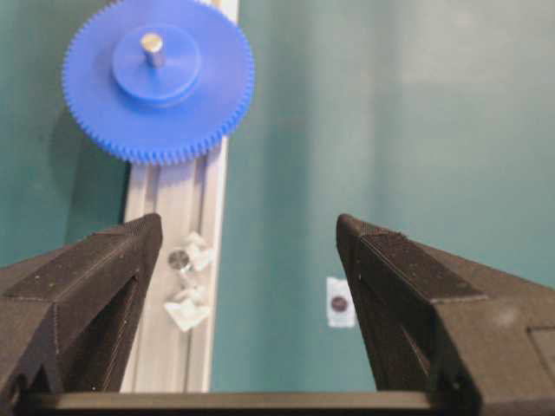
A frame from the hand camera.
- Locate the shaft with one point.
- column 153, row 47
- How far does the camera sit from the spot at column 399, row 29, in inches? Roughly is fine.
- It's roughly 17 in from the lens.
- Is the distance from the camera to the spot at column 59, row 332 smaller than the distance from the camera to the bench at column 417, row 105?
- yes
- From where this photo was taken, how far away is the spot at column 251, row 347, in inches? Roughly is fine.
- About 13 in.
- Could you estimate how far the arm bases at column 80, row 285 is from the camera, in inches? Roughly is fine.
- I can't tell, because I don't see any arm bases.
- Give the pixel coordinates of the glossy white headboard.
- I don't see a glossy white headboard.
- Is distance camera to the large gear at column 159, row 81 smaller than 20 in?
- yes
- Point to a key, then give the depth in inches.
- I don't see a key.
